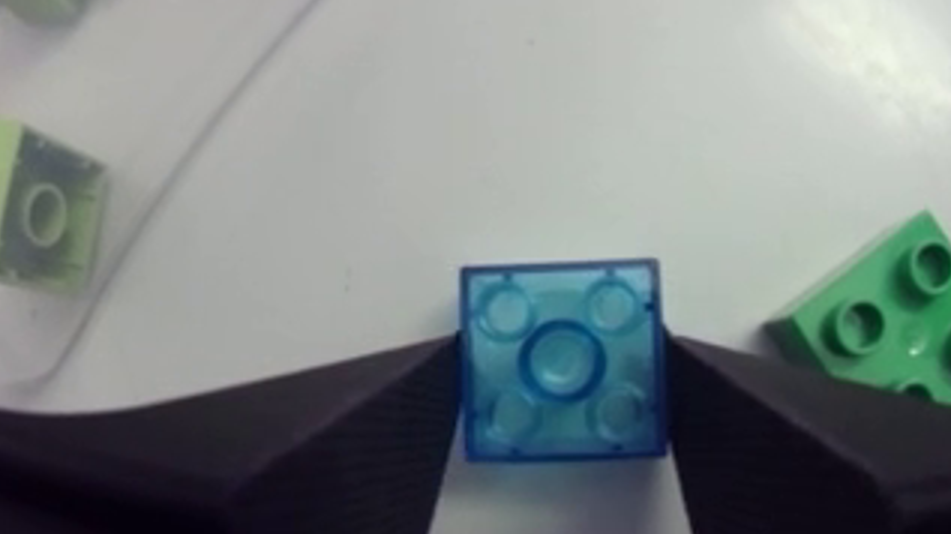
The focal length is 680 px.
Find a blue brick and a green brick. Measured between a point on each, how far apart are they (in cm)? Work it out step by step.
Blue brick: at (565, 367), depth ≈ 9.4 cm
Green brick: at (31, 187), depth ≈ 10.5 cm
Offset across the image ≈ 10.8 cm
Depth offset = 10.5 − 9.4 = 1.1 cm
Distance = √(offset across the image² + depth offset²) = √(10.8² + 1.1²) = 10.9 cm
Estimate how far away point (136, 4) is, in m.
0.145
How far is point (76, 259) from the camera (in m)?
0.118
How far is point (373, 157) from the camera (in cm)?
13.1
